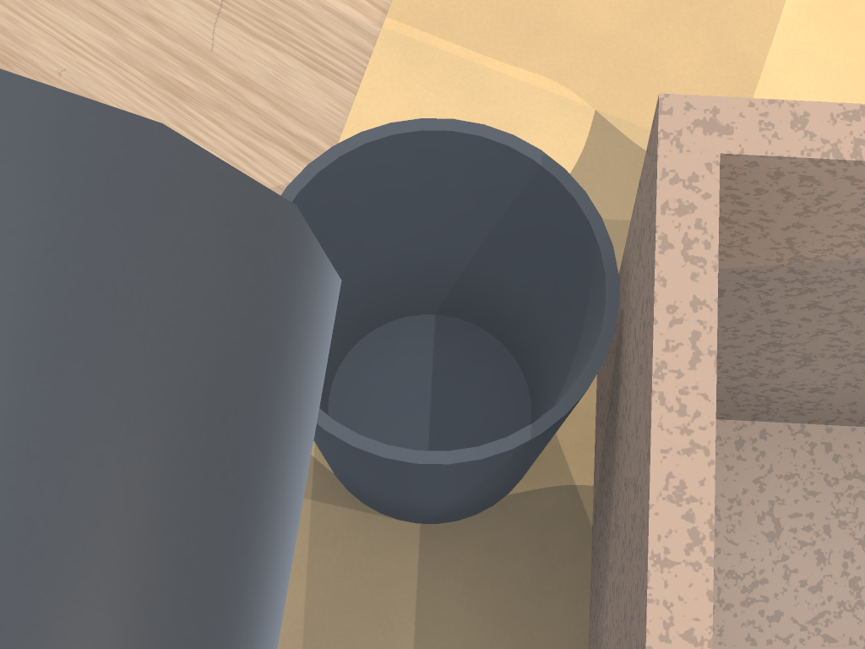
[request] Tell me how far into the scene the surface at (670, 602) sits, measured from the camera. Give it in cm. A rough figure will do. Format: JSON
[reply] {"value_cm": 50}
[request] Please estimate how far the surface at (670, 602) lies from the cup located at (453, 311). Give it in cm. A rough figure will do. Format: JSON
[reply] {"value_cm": 20}
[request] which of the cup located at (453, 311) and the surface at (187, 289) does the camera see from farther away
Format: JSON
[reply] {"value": "cup located at (453, 311)"}
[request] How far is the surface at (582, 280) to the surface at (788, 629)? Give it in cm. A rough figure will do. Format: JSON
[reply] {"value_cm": 11}
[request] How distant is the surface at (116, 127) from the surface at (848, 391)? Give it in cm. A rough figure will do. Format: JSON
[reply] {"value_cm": 40}
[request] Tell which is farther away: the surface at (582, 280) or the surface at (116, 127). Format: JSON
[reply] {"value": "surface at (582, 280)"}
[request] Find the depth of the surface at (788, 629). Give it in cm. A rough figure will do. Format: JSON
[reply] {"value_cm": 67}
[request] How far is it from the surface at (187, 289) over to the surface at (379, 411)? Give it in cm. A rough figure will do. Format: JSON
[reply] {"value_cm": 39}
